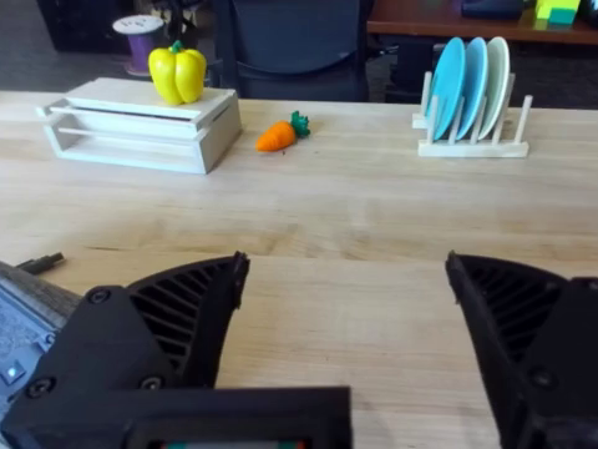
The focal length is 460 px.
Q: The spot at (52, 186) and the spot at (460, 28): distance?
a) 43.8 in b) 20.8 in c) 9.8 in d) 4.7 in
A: a)
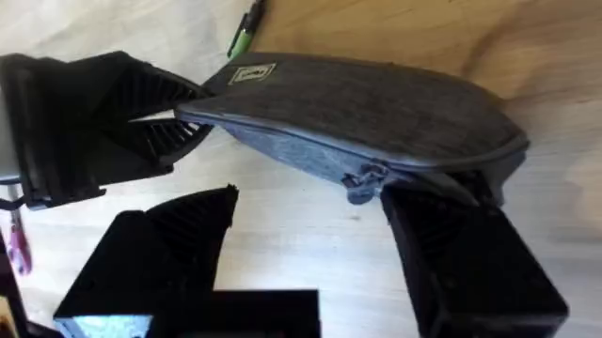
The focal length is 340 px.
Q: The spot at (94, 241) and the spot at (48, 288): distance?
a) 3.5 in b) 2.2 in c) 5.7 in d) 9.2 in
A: d)
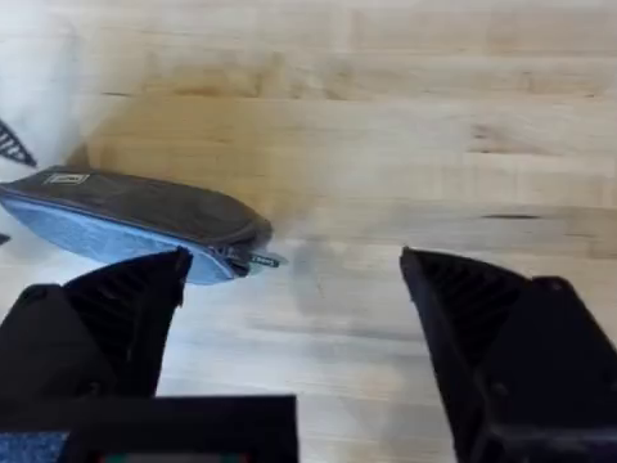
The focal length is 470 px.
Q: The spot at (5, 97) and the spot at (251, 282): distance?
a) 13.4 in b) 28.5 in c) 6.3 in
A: a)
